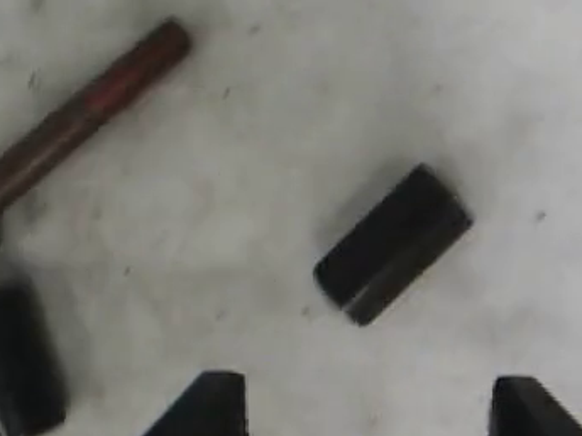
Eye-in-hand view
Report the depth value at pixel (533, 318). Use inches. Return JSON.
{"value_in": 7.3}
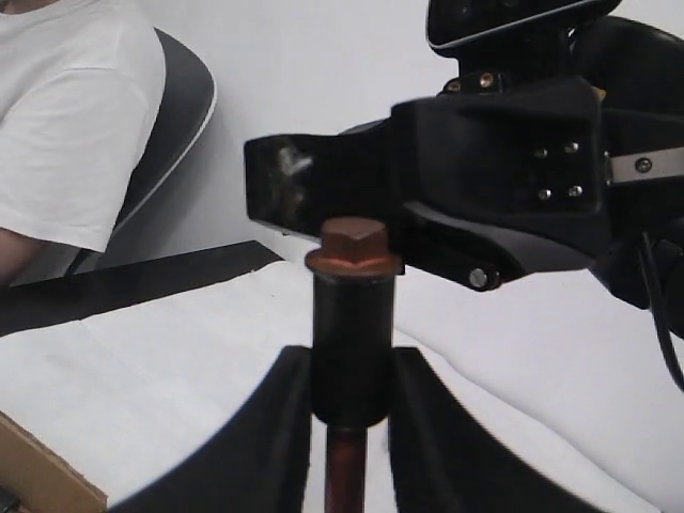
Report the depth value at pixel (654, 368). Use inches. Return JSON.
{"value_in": 24.6}
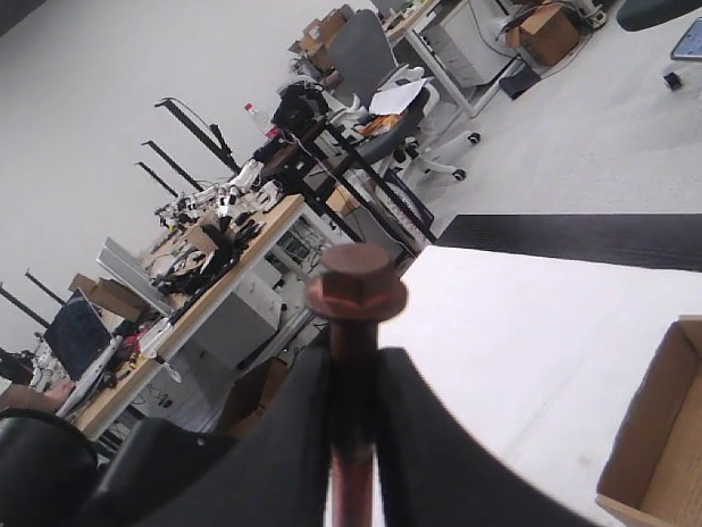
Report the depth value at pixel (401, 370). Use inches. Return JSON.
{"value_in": 4.2}
